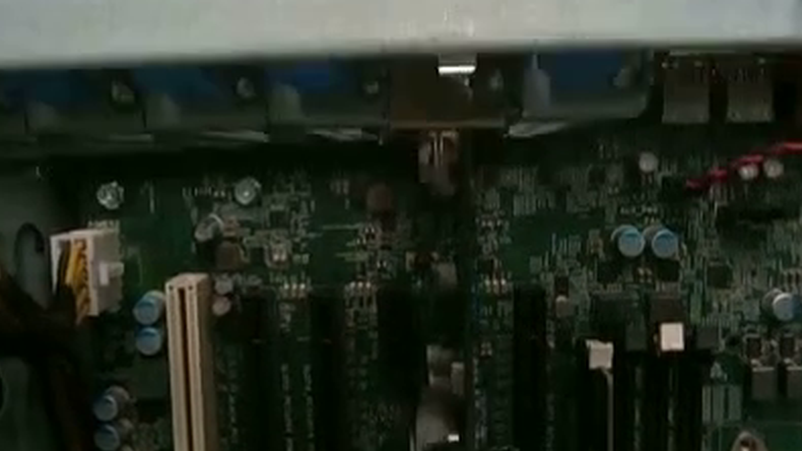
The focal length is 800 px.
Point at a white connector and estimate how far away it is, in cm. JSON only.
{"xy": [94, 267], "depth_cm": 22.3}
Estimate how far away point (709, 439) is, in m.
0.246
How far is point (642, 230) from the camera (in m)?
0.241
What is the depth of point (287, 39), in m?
0.090
